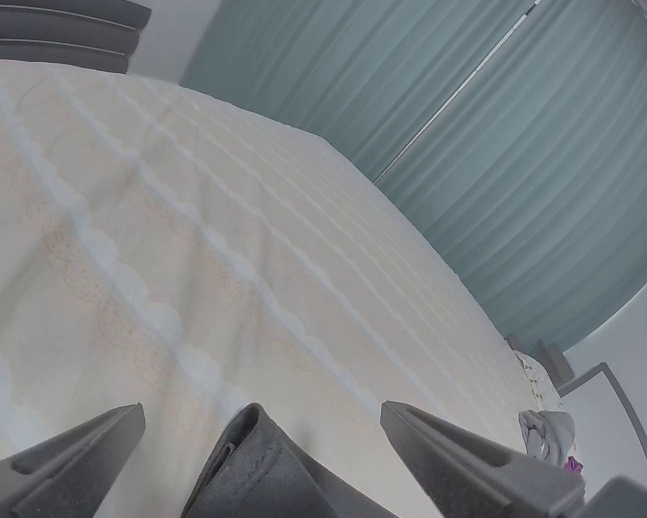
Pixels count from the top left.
**Question:** The spot at [153, 365] further away than the spot at [104, 198]?
**Answer:** No

**Question:** Tell me how far into the scene the spot at [330, 164] sits, measured from the camera.
**Answer:** ~794 mm

**Question:** Please verify whether the lens is less than 20 mm from the spot at [94, 430].
**Answer:** No

**Question:** I'm wondering how far the spot at [330, 164] is from the spot at [270, 329].
**Answer:** ~720 mm

**Question:** Looking at this photo, what's the depth of the spot at [270, 329]?
**Answer:** ~163 mm

**Question:** Between the spot at [249, 341] and the spot at [310, 326], what's closest to the camera?
**Answer:** The spot at [249, 341]

